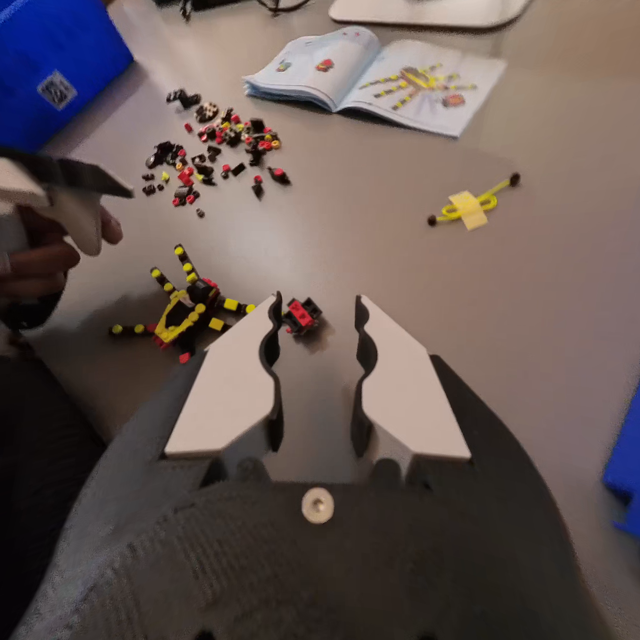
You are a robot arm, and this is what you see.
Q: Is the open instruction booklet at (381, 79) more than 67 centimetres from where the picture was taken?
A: No.
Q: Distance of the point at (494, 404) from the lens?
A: 16.2 centimetres.
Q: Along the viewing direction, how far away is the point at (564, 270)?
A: 17.9 centimetres.
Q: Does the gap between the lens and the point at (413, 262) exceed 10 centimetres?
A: Yes.
